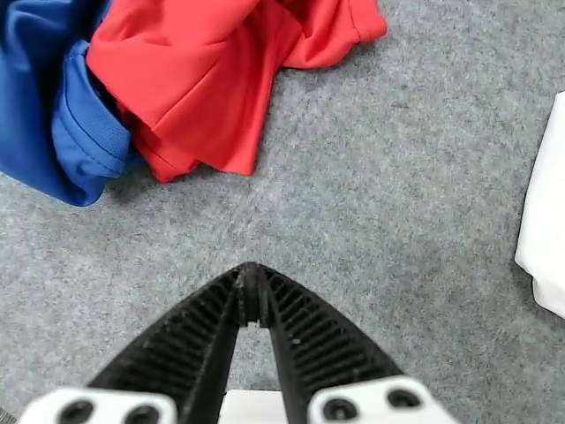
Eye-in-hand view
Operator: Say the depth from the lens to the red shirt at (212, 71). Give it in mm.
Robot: 215mm.
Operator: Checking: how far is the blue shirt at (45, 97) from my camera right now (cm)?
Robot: 21.2cm.
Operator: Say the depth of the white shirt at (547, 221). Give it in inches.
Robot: 10.2in.
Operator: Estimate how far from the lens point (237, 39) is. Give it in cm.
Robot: 24.5cm.
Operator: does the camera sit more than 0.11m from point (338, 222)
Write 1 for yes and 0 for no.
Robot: 1
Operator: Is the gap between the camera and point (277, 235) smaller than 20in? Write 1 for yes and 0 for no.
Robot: 1
